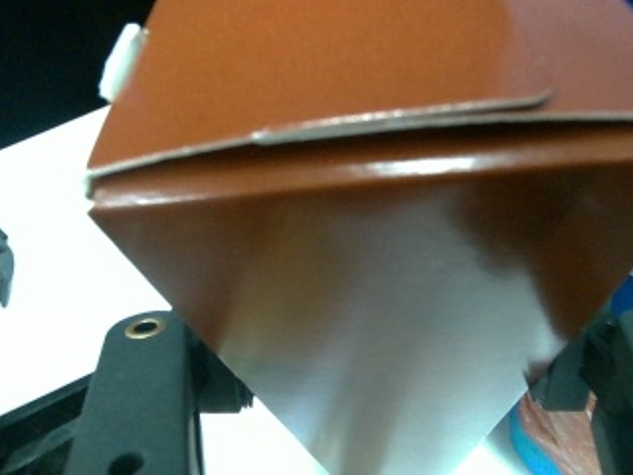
**Depth estimate for the spot at 568,440, please. (Unit: cm) Number only.**
13.7

**What is the true 3D distance from the spot at 568,440 to the box at 410,198 in cm? Number only.**
14.3

**Looking at this photo, what's the depth of the box at 410,198 in cm? Number only.**
4.0

**camera to the spot at 141,347 distance pls
(Unit: cm) Number only.**
7.2

**Give me the range from the camera to the spot at 434,171. (Unit: cm) Number only.**
3.8

